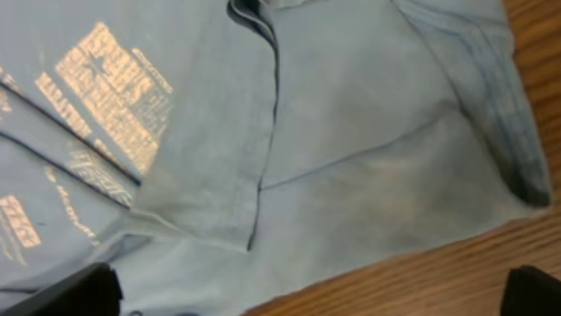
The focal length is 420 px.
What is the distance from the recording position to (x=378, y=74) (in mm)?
201

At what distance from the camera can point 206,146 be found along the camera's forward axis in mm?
246

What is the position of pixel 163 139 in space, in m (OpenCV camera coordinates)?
(-0.070, -0.011, 0.255)

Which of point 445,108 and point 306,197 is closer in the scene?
point 445,108

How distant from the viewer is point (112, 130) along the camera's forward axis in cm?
26.7

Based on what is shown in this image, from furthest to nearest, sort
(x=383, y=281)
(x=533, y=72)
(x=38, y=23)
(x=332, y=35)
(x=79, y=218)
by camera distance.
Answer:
1. (x=79, y=218)
2. (x=38, y=23)
3. (x=383, y=281)
4. (x=332, y=35)
5. (x=533, y=72)

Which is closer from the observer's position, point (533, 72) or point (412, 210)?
point (533, 72)

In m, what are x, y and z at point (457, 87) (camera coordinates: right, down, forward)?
(0.083, -0.033, 0.190)

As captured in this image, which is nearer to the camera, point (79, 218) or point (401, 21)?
point (401, 21)

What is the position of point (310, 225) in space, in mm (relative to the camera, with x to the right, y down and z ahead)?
(17, 37, 236)

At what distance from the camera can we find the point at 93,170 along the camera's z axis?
28.0 centimetres

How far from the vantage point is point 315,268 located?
0.242 meters

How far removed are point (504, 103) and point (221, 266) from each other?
0.607ft

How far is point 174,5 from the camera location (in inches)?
9.05

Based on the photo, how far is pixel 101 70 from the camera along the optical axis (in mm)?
258

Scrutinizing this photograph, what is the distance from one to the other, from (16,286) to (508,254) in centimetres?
34.5

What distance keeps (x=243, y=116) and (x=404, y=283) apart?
4.96 inches

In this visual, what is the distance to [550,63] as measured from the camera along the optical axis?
17.4 centimetres

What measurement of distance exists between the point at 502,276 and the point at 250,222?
0.138m

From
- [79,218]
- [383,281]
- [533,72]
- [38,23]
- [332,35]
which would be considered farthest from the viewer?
[79,218]

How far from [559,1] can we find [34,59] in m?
0.297

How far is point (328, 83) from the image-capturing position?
21.1cm

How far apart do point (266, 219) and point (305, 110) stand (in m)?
0.069
